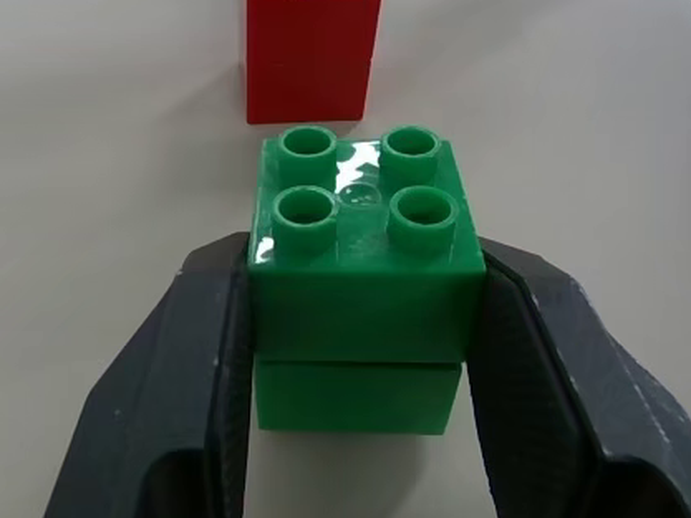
Question: Check: the green cube at x=360, y=262 nearer than 42 mm to camera?
Answer: No

Question: Pixel x=365, y=515 — depth?
Answer: Around 97 mm

Question: Tell me the distance between pixel x=345, y=204 and the green cube at x=360, y=262.
Answer: Around 13 mm

Question: So how far away from us is pixel x=320, y=308 in this picture?
Answer: Around 91 mm

Question: depth of pixel x=345, y=204
Answer: Around 96 mm

